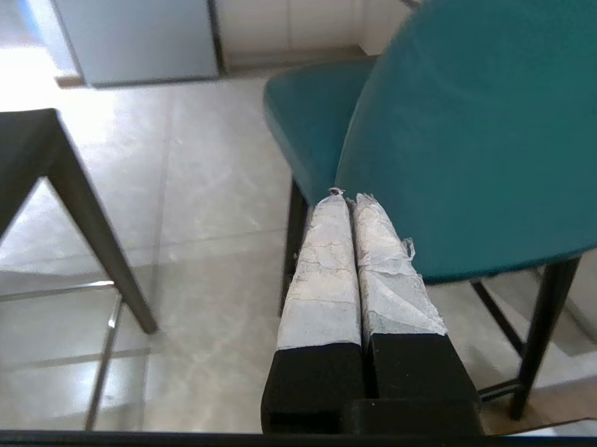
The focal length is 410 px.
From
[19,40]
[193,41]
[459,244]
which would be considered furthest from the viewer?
[19,40]

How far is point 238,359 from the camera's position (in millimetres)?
900

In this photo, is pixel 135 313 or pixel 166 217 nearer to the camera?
pixel 135 313

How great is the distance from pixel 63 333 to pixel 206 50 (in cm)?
143.3

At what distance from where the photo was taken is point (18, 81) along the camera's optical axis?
197.4 cm

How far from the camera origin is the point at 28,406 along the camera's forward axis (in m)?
0.820

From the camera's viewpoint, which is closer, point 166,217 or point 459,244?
point 459,244

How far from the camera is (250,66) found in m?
2.057

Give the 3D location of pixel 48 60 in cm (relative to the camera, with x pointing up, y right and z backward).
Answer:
(85.7, -131.1, -213.2)

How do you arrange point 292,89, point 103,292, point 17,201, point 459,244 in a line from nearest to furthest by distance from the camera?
point 459,244 → point 17,201 → point 292,89 → point 103,292

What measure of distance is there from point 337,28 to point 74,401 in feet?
6.208

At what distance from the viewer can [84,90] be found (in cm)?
190.6

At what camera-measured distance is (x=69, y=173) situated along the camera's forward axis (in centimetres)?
59.6

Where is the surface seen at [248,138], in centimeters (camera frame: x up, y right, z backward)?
(33.7, -19.7, -158.9)

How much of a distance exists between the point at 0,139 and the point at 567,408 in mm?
1091

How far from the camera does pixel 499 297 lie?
1014 mm

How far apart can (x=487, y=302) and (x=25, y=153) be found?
0.804 meters

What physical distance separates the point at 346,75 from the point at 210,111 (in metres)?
1.280

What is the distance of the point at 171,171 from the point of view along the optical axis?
1429 mm

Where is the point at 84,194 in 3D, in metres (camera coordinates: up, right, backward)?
(0.046, -0.335, -0.635)

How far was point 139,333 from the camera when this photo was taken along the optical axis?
3.114 ft

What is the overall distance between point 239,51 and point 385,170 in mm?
1926
